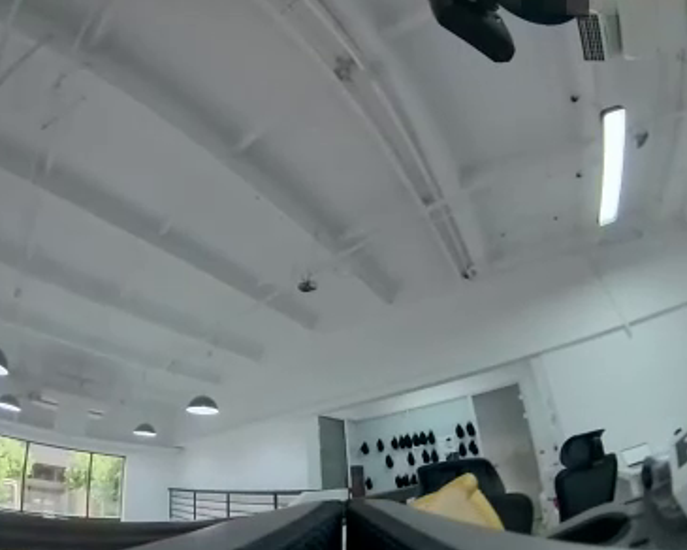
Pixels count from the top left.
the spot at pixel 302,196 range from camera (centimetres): 296.3
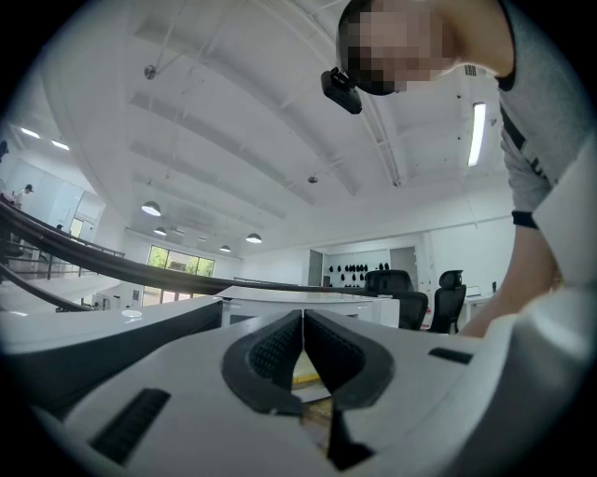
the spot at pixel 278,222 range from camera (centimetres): 584.0
